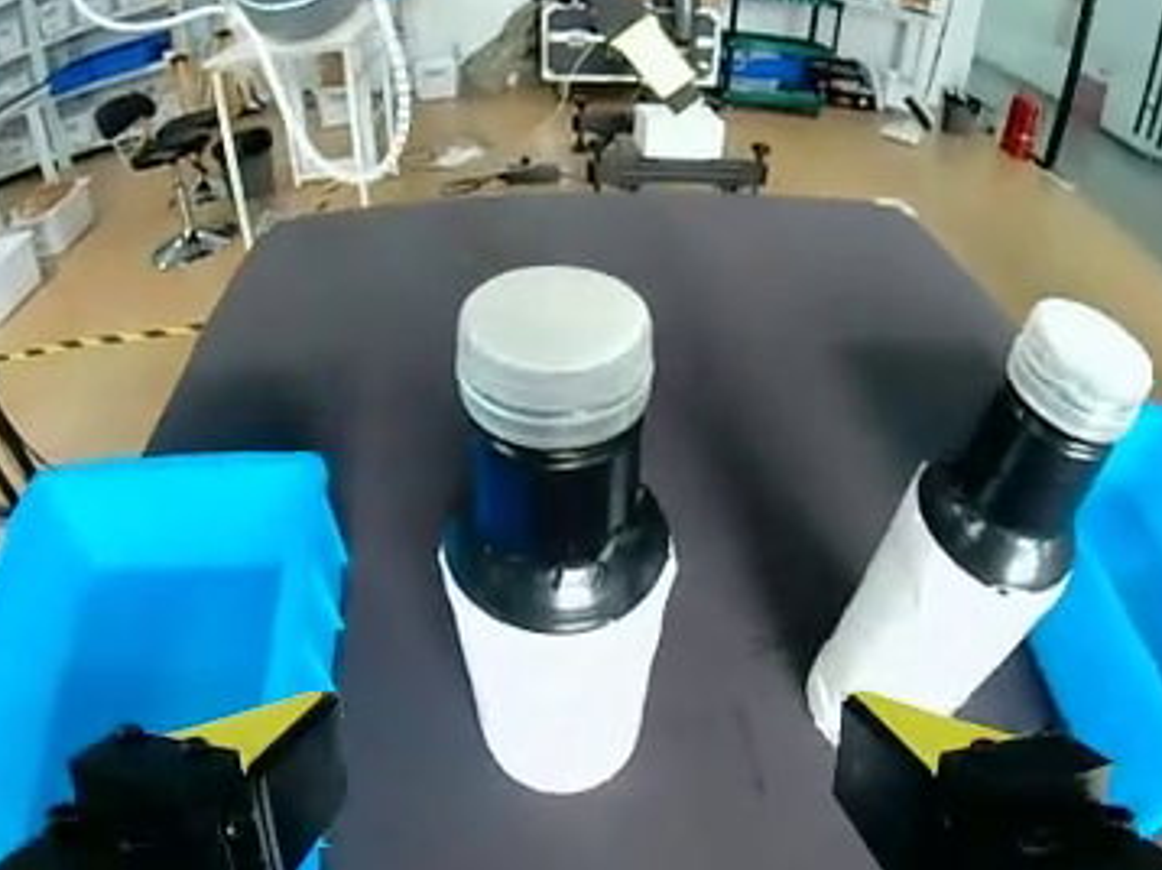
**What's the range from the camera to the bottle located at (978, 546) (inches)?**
approx. 7.1 inches

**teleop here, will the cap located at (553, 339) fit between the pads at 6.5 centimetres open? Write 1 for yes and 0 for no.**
1

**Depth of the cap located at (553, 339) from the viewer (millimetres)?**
approx. 130 millimetres

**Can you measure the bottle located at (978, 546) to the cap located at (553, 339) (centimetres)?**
approx. 13.6 centimetres

